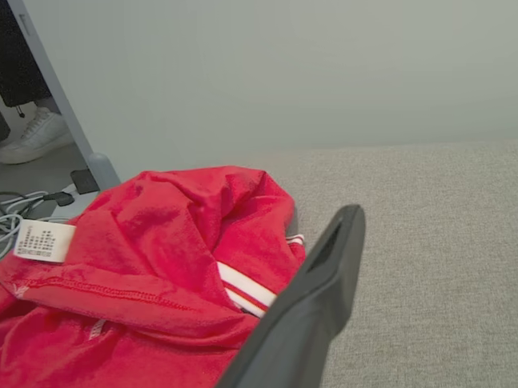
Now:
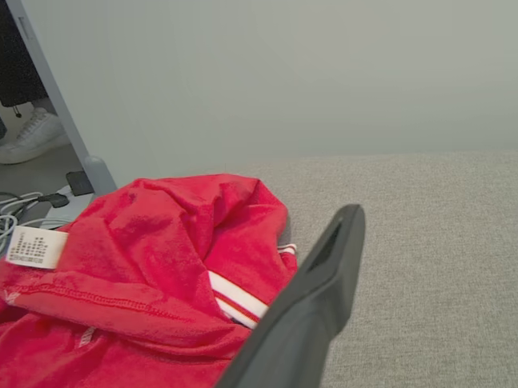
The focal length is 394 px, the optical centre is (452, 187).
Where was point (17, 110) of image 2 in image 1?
[20, 110]
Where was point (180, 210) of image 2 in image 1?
[187, 201]
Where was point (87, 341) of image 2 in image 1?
[97, 333]
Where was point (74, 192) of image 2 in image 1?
[79, 190]
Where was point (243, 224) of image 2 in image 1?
[251, 215]
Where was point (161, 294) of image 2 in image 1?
[170, 285]
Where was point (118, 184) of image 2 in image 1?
[123, 179]
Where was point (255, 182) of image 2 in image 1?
[261, 174]
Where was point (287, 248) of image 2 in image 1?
[295, 238]
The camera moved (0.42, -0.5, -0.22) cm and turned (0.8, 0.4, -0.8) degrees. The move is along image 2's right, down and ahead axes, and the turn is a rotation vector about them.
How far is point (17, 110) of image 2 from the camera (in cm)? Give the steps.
Same point in image 1: (20, 110)
Lens distortion: too large to triangulate
Depth ~ 132.8 cm
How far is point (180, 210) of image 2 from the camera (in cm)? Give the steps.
Same point in image 1: (187, 201)
Lens distortion: small
Without the rotation = (187, 201) rotated by (-0.8, -0.4, 0.8) degrees = (183, 203)
Shift in y = 203 - 210 = -7 px, too small to triangulate
Depth ~ 26.8 cm
